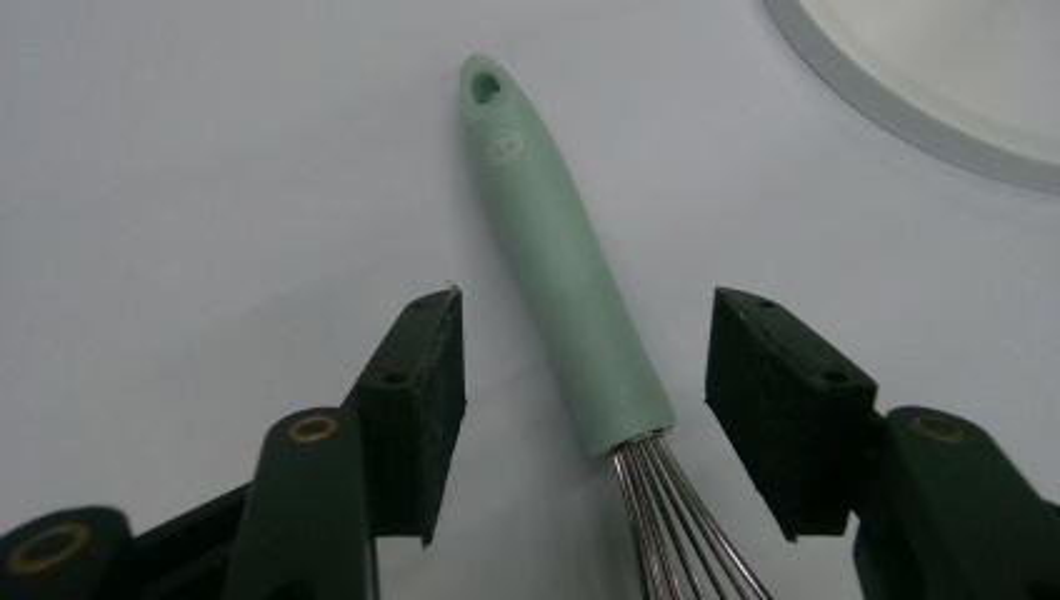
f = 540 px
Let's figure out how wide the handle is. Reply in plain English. Measured across, the handle comes to 0.021 m.
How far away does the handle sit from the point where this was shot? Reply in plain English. The distance between the lens and the handle is 0.122 m.
